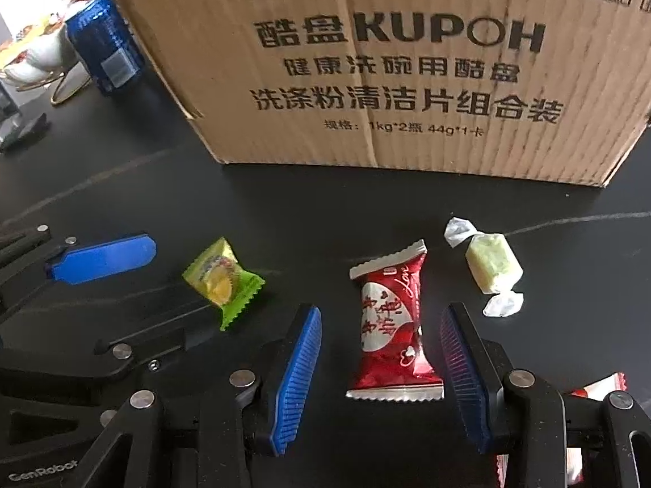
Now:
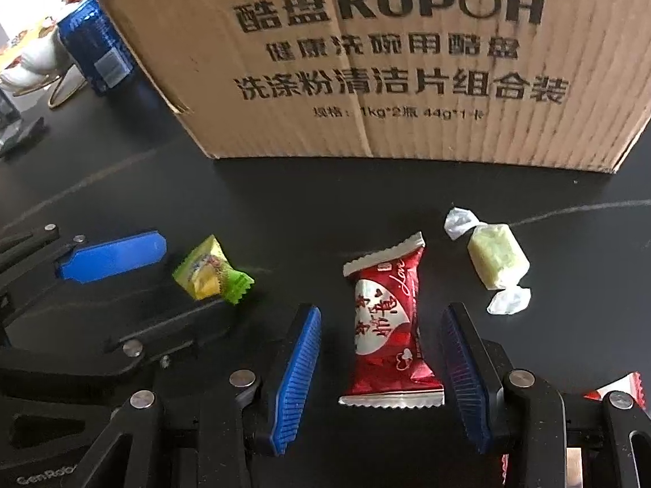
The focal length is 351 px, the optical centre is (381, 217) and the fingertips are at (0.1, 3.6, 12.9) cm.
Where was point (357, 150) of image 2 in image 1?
[363, 160]
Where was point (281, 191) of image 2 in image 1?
[289, 197]
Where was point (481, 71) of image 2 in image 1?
[483, 93]
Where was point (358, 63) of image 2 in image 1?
[370, 81]
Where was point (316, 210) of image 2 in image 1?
[323, 217]
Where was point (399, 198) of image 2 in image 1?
[402, 207]
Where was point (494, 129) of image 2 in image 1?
[493, 145]
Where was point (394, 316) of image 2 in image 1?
[399, 316]
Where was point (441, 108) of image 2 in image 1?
[445, 125]
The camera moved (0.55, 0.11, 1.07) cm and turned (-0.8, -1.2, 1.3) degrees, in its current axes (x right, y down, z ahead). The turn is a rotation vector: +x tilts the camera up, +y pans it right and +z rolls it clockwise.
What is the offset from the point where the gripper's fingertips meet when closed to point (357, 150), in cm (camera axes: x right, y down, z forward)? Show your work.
In image 1: (363, 160)
Lens distortion: small
Without the rotation = (363, 160) rotated by (0.8, 1.2, -1.3) degrees = (369, 155)
Disparity in x = 369 - 357 = 12 px
Pixels from centre = 369 - 381 = -12 px
Depth = (focal length · move right - pixels from centre · move ahead) / disparity = (351 · 0.55 - (-12) · 1.07) / 12 = (193.05 - (-12.84)) / 12 = 205.89 / 12 = 17.2 cm
Right of the camera = (x - centre x) · depth / focal length = (357 - 381) · 17.2 / 351 = -1.2 cm
Down from the camera = (y - centre y) · depth / focal length = (150 - 217) · 17.2 / 351 = -3.3 cm
Offset = (right, down, depth) - fingertips = (-1.2, -3.3, 17.2) - (0.1, 3.6, 12.9) = (-1.3, -6.9, 4.3) cm
Would the fingertips close on that exact spot? no
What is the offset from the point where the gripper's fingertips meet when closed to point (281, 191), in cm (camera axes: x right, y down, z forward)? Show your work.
In image 1: (289, 197)
Lens distortion: too large to triangulate
Depth by eye ≈ 17.4 cm
Right of the camera = (x - centre x) · depth / focal length = (281 - 381) · 17.4 / 351 = -5.0 cm
Down from the camera = (y - centre y) · depth / focal length = (191 - 217) · 17.4 / 351 = -1.3 cm
Offset = (right, down, depth) - fingertips = (-5.0, -1.3, 17.4) - (0.1, 3.6, 12.9) = (-5.1, -4.9, 4.5) cm
Would the fingertips close on that exact spot? no
